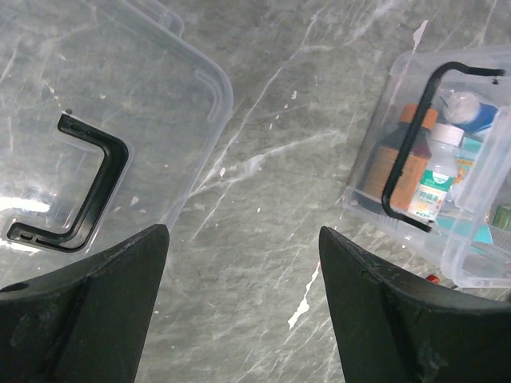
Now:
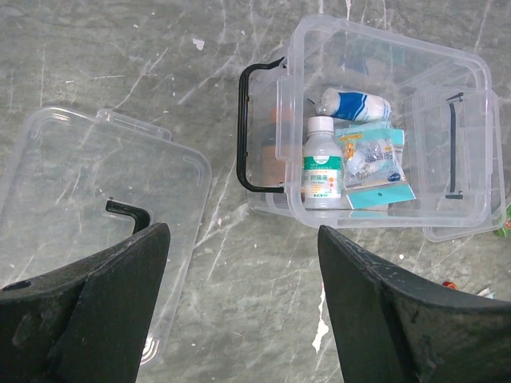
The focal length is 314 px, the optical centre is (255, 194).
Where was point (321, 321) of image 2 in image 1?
[304, 299]
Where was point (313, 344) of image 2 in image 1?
[288, 321]
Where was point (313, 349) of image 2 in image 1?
[287, 325]
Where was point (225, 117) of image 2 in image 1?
[268, 21]
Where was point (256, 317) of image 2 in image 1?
[237, 289]
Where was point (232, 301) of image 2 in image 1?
[214, 269]
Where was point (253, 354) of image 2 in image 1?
[223, 326]
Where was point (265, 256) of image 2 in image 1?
[266, 224]
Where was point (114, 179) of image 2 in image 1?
[78, 77]
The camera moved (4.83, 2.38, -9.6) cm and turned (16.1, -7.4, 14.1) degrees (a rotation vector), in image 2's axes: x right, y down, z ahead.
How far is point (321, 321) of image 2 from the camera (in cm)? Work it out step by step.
Match in image 1: (304, 299)
Lens distortion: small
With the camera's turn undone = (304, 299) rotated by (-16.1, 7.4, -14.1) degrees = (398, 391)
Shift in x = 398 − 321 = 77 px
Pixels from centre = 398 − 255 = 143 px
Depth = (focal length × move right − pixels from centre × move ahead) ÷ shift = (314 × 4.83 − 143 × (-9.6)) ÷ 77 = (1516.62 − (-1372.8)) ÷ 77 = 2889.42 ÷ 77 = 37.5 cm
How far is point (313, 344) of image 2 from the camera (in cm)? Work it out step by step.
Match in image 1: (288, 321)
Lens distortion: small
With the camera's turn undone = (288, 321) rotated by (-16.1, 7.4, -14.1) degrees = (388, 425)
Shift in y = 425 − 344 = 81 px
Pixels from centre = 425 − 194 = 231 px
Depth = (focal length × move down − pixels from centre × move ahead) ÷ shift = (314 × 2.38 − 231 × (-9.6)) ÷ 81 = (747.32 − (-2217.6)) ÷ 81 = 2964.92 ÷ 81 = 36.6 cm
